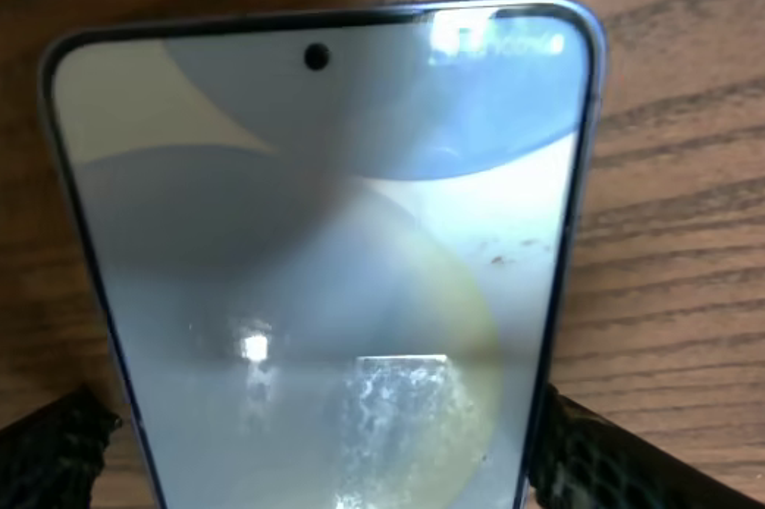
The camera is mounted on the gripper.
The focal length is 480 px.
- Estimate the sideways and vertical offset of the phone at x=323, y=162 from the gripper's line of sight.
- 0.2 cm right; 5.2 cm up
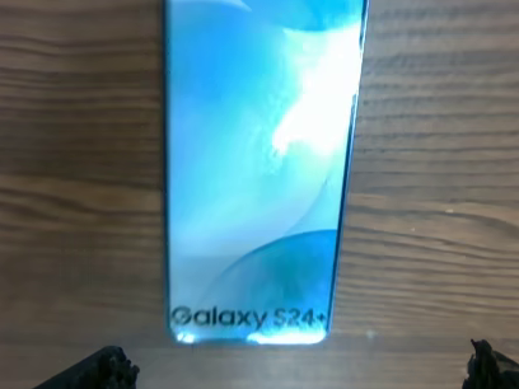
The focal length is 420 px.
- Estimate the sideways and vertical offset of the phone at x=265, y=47 from the gripper's line of sight.
- 1.4 cm left; 6.3 cm up
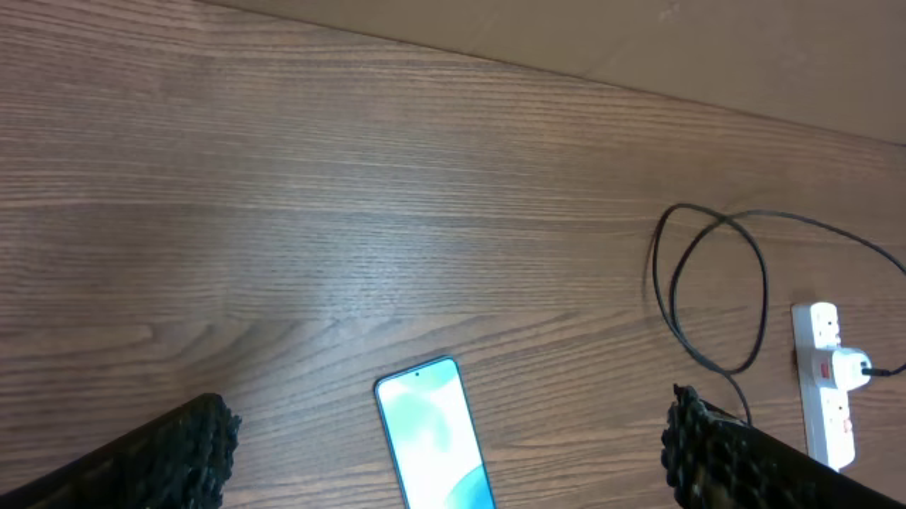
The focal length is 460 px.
- Estimate the sideways and vertical offset of the phone from the gripper's line of sight.
- 1.6 cm left; 25.0 cm down
